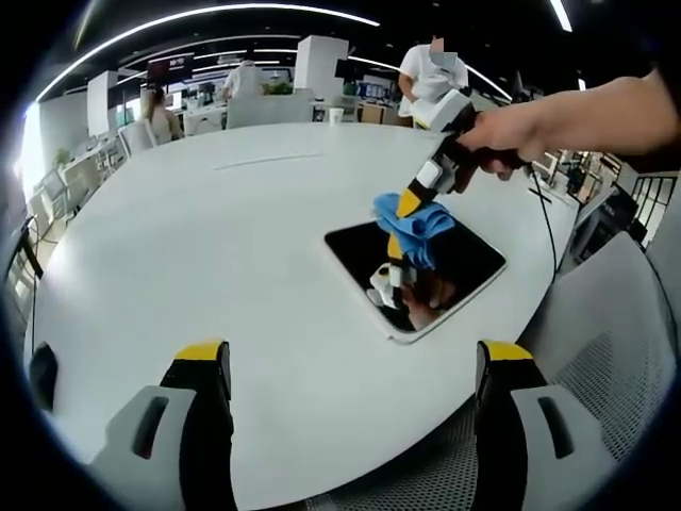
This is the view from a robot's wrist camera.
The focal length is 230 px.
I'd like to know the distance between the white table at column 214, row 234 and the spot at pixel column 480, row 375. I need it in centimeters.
The estimated distance from the spot at pixel column 480, row 375 to the white table at column 214, row 234 is 33.9 centimeters.
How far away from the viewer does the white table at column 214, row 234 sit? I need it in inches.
The white table at column 214, row 234 lies at roughly 11.2 inches from the camera.
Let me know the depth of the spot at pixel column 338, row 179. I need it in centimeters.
The depth of the spot at pixel column 338, row 179 is 46.5 centimeters.
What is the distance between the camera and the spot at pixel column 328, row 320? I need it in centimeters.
The spot at pixel column 328, row 320 is at a depth of 20.3 centimeters.
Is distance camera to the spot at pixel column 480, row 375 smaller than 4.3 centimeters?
No.
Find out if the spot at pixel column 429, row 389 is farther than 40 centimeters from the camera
No.
